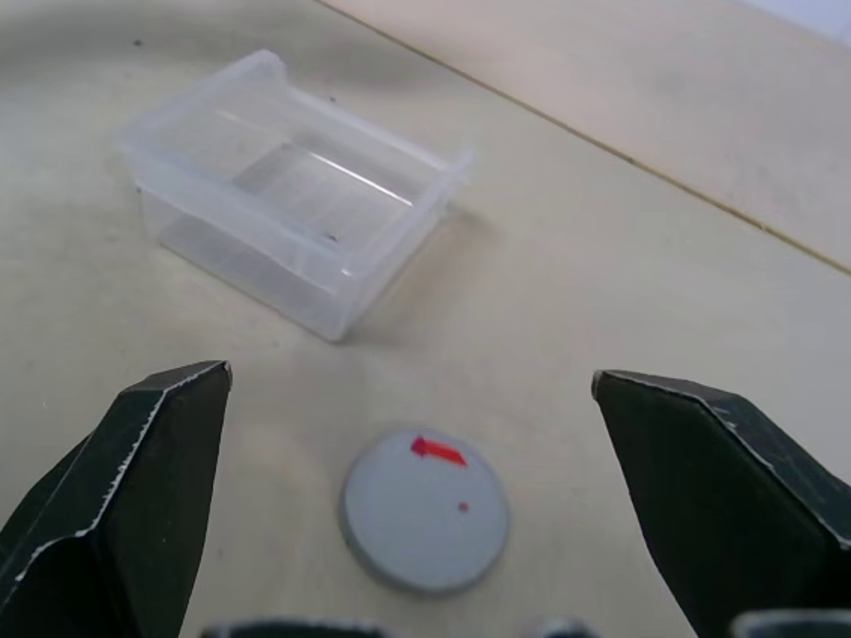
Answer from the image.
Let's figure out how wide the grey lid at (423,502) is.
about 4.5cm
How far away from the viewer does the grey lid at (423,502) sit?
about 16.6cm
